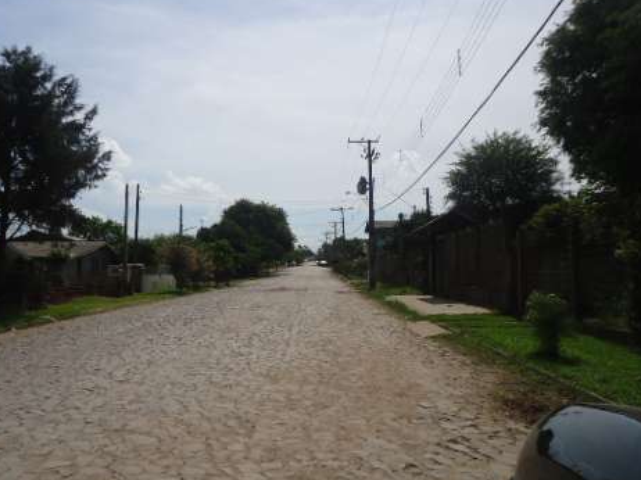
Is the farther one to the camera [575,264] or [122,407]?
[575,264]

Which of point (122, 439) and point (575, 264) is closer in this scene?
point (122, 439)

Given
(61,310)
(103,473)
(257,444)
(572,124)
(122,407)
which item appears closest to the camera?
(103,473)

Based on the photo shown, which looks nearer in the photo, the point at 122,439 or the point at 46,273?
the point at 122,439

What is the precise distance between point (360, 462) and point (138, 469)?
6.32ft

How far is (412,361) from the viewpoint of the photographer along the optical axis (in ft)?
35.4

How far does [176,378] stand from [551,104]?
289 inches

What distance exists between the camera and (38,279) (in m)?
21.7

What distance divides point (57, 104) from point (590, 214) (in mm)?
21113

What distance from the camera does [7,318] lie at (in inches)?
705

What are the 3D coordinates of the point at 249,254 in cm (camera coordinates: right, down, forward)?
(-952, 192, 7591)

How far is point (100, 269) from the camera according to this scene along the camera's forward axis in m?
48.1

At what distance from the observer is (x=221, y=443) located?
5612 mm

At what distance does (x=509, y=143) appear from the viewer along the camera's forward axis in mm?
42843

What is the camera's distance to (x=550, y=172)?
4230cm

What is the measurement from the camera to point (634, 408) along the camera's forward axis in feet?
9.25

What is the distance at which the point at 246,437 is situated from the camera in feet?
19.0

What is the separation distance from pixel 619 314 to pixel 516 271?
5476mm

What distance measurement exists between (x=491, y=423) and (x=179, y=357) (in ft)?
20.1

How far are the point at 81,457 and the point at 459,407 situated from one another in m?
4.50

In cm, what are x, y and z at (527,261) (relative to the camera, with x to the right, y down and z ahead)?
(599, 61, 1736)

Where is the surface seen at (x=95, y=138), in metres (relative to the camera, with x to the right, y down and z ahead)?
(-10.40, -4.70, 25.74)

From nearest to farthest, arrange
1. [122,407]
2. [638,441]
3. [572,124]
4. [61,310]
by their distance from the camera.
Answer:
1. [638,441]
2. [122,407]
3. [572,124]
4. [61,310]
